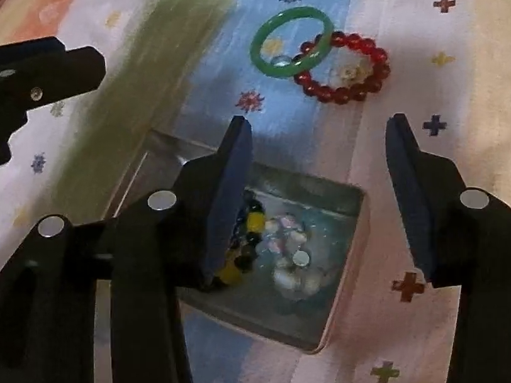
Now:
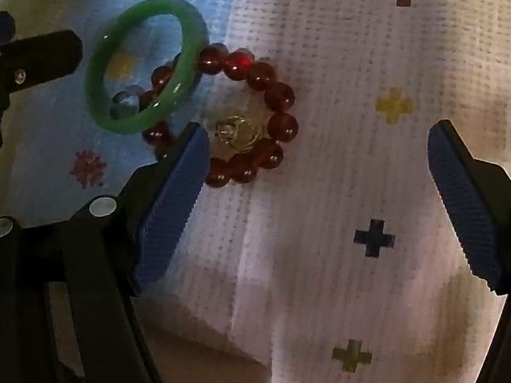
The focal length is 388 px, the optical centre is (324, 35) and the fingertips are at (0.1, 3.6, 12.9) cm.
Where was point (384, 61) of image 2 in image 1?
[435, 39]
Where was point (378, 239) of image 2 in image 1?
[437, 125]
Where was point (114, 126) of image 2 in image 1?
[273, 73]
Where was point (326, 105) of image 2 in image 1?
[405, 60]
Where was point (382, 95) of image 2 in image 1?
[435, 55]
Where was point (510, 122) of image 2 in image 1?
[508, 71]
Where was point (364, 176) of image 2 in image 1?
[428, 94]
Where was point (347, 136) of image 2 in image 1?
[417, 75]
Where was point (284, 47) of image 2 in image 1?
[379, 33]
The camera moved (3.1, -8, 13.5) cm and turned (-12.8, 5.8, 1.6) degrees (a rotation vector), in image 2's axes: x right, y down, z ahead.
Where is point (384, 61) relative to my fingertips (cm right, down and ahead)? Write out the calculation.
In image 1: (435, 39)
Lens distortion: small
Corrected for the turn = (435, 39) rotated by (12.8, -5.8, -1.6) degrees = (394, -51)
Disparity in y = -51 − 61 = -112 px
Pixels from centre = -51 − 35 = -86 px
Depth = (focal length × move down − pixels from centre × move ahead) / disparity = (388 × (-8) − (-86) × 13.5) / (-112) = (-3104 − (-1161)) / (-112) = -1943 / (-112) = 17.3 cm
Right of the camera = (x − centre x) × depth / focal length = (384 − 324) × 17.3 / 388 = 2.7 cm
Down from the camera = (y − centre y) × depth / focal length = (61 − 35) × 17.3 / 388 = 1.2 cm
Offset = (right, down, depth) − fingertips = (2.7, 1.2, 17.3) − (0.1, 3.6, 12.9) = (2.6, -2.4, 4.4) cm
Between the fingers? no
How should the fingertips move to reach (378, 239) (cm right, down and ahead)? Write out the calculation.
In image 1: (437, 125)
Lens distortion: noticeable, but triangulation still works here
Corrected for the turn = (437, 125) rotated by (12.8, -5.8, -1.6) degrees = (394, 33)
Disparity in y = 33 − 239 = -206 px
Pixels from centre = 33 − 35 = -2 px
Depth = (focal length × move down − pixels from centre × move ahead) / disparity = (388 × (-8) − (-2) × 13.5) / (-206) = (-3104 − (-27)) / (-206) = -3077 / (-206) = 14.9 cm
Right of the camera ≈ 2.3 cm
Down from the camera ≈ 8.8 cm
Offset = (right, down, depth) − fingertips = (2.3, 8.8, 14.9) − (0.1, 3.6, 12.9) = (2.2, 5.2, 2.0) cm
Between the fingers? no
